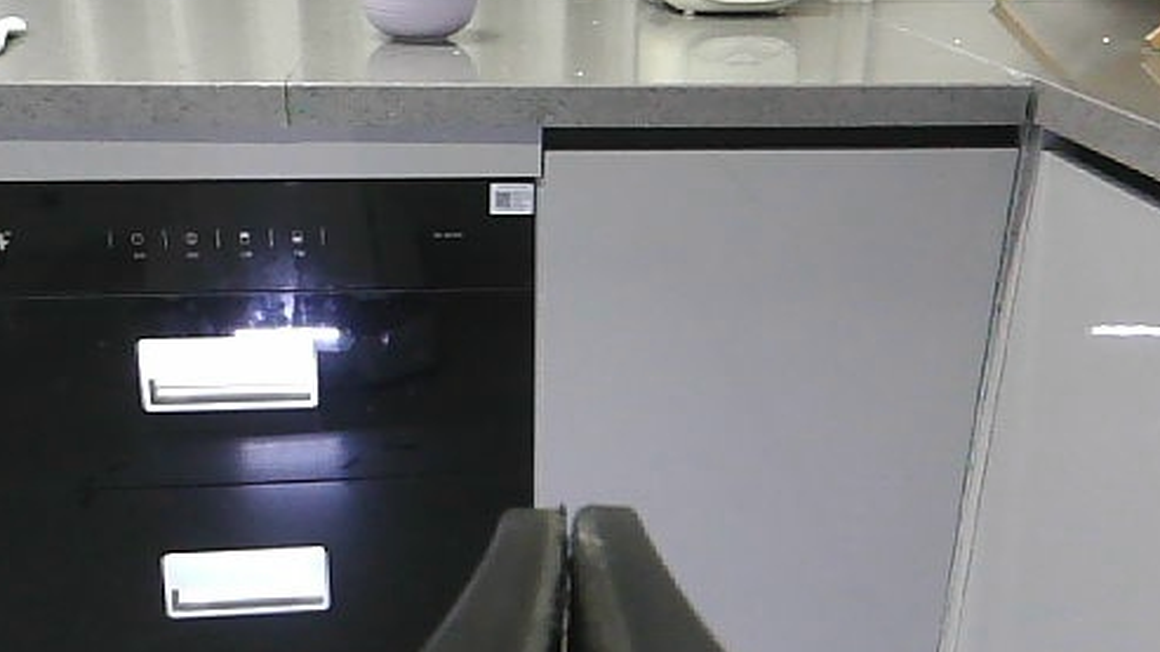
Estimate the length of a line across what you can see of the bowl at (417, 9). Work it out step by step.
Real size ≈ 11.5 cm
Edge pixels: (363, 9), (474, 9)
Size in pixels = 474 − 363 = 111 px
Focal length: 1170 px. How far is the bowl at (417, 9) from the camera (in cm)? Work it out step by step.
Depth = focal length × real size ÷ size in pixels = 1170 × 11.5 ÷ 111 = 121.2 cm
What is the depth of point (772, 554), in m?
1.259
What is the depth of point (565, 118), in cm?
103.7
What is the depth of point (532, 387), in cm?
115.4
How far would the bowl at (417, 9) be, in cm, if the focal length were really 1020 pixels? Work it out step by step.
Depth = focal length × real size ÷ size in pixels = 1020 × 11.5 ÷ 111 = 105.7 cm
